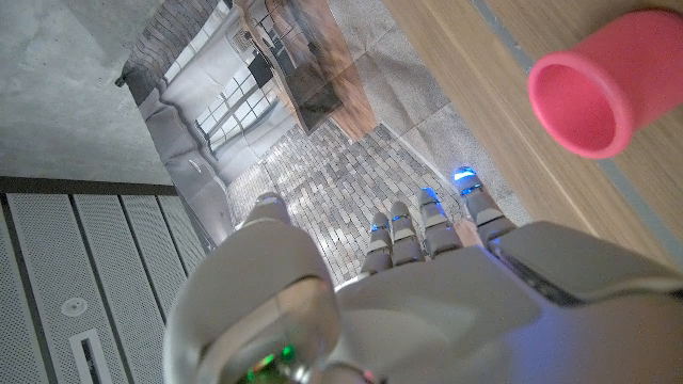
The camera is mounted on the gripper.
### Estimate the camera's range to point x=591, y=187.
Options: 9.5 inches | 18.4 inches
9.5 inches

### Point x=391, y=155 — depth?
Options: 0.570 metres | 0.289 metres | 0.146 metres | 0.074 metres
0.570 metres

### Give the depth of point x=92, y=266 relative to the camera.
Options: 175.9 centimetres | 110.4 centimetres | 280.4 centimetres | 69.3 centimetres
110.4 centimetres

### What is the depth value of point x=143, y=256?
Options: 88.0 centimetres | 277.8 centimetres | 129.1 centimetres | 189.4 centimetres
129.1 centimetres

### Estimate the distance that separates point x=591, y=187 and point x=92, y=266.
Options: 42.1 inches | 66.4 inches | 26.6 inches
66.4 inches

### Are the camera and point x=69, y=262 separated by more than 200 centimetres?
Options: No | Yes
No

